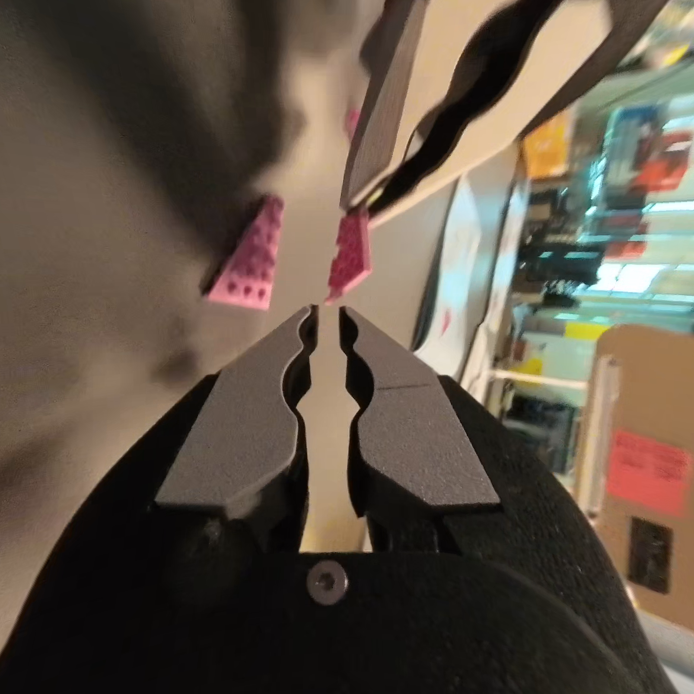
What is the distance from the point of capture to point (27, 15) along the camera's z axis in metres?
0.075

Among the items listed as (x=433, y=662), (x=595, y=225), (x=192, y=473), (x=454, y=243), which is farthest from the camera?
(x=595, y=225)

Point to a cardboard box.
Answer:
(656, 464)

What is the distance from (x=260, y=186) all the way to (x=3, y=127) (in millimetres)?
81

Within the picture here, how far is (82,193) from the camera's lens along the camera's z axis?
8.9 centimetres

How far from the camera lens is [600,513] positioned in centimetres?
43.0

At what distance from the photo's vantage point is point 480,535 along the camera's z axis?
0.202ft

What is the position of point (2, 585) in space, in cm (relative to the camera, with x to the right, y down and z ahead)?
(-9.2, 6.3, 8.9)

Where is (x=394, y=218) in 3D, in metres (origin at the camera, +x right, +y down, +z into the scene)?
(0.033, -0.092, 0.247)

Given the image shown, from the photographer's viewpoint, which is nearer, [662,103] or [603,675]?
[603,675]

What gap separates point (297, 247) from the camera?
0.166 meters

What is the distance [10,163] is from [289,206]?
0.321ft

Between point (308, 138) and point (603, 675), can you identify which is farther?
point (308, 138)

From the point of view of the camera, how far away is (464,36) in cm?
10.3

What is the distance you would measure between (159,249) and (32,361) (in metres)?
0.047

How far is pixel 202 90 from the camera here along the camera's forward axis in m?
0.113

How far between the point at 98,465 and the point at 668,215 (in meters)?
6.518

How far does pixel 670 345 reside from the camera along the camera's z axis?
0.478 metres
